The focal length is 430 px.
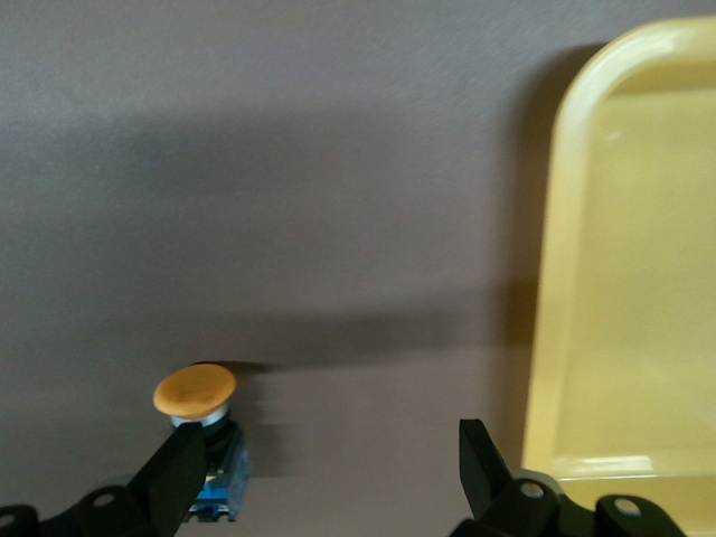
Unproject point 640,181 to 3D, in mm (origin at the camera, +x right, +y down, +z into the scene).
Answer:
(129, -41, 198)

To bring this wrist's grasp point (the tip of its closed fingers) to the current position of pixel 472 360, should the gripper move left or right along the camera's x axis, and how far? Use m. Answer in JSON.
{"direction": "right", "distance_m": 0.071}

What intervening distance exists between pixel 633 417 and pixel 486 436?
16.6cm

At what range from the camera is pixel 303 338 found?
22.9cm

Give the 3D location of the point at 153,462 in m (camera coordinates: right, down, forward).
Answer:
(-0.058, 0.054, 0.121)

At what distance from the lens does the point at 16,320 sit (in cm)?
22.7

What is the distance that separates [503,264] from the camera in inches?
8.36

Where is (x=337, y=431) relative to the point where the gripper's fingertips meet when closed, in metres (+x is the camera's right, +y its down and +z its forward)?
(-0.003, 0.033, 0.086)

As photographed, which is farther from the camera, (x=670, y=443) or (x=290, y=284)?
(x=670, y=443)

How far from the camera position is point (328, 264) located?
214mm

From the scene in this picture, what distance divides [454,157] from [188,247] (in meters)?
0.134

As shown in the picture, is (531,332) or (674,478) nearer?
(531,332)

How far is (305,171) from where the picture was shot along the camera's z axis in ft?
0.653

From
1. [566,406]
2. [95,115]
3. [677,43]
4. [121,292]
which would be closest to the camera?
[677,43]

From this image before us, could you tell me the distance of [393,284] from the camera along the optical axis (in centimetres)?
21.7

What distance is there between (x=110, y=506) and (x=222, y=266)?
0.129m

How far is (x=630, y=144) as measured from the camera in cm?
19.2

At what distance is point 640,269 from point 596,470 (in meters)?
0.130

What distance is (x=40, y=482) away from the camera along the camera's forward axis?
26.5cm

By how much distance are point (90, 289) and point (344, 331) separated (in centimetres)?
13.2

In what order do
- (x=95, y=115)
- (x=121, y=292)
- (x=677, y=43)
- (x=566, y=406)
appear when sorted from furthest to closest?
(x=566, y=406) → (x=121, y=292) → (x=95, y=115) → (x=677, y=43)

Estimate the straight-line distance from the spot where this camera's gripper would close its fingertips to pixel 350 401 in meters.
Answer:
0.079

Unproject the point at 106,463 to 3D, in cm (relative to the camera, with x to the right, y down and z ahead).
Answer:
(-15.4, 11.7, 25.9)

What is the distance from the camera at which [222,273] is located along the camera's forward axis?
0.217 metres

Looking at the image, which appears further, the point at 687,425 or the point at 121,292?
the point at 687,425

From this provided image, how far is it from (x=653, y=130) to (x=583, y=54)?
47mm

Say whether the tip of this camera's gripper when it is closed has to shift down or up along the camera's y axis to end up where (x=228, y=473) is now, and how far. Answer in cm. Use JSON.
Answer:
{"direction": "down", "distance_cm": 4.7}
